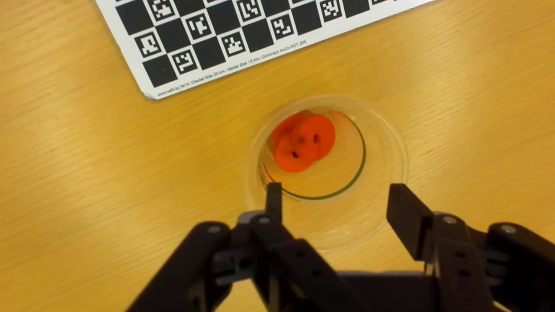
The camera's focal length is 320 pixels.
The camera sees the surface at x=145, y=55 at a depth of 23.9 centimetres.
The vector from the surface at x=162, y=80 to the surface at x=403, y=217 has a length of 19.9 centimetres.
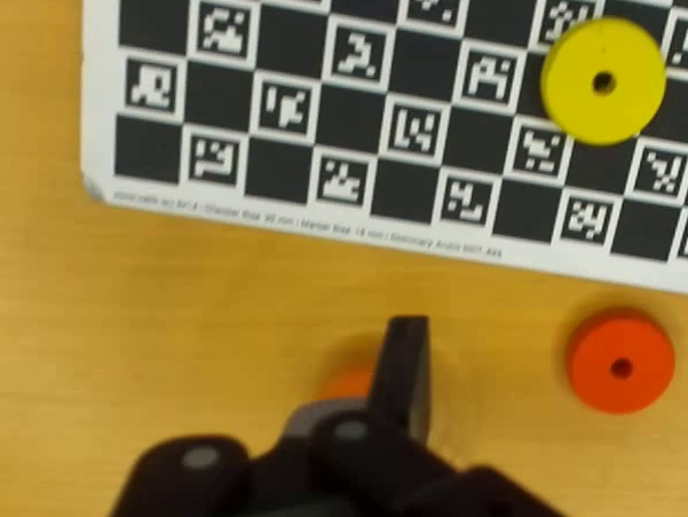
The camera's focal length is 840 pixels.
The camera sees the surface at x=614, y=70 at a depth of 23.5 centimetres.
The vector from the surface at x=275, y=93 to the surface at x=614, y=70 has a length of 10.2 centimetres.
